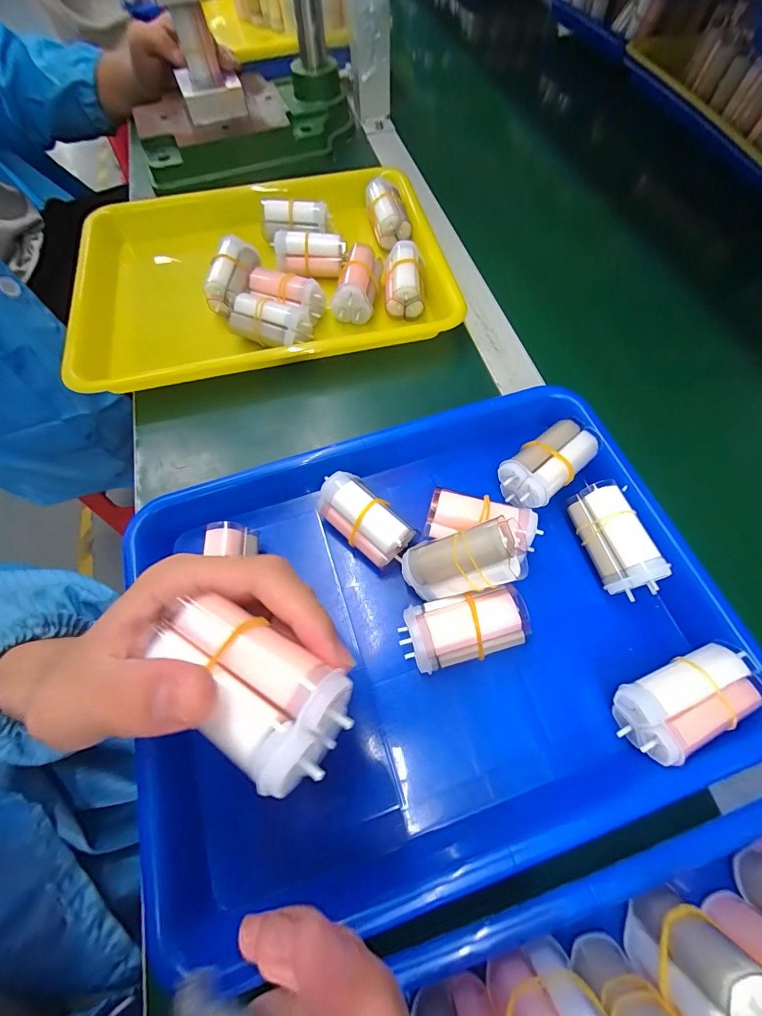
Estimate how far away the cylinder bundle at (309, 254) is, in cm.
37.1
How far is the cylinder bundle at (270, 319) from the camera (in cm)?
33.0
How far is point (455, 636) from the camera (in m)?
0.21
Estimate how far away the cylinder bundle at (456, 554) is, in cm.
22.8
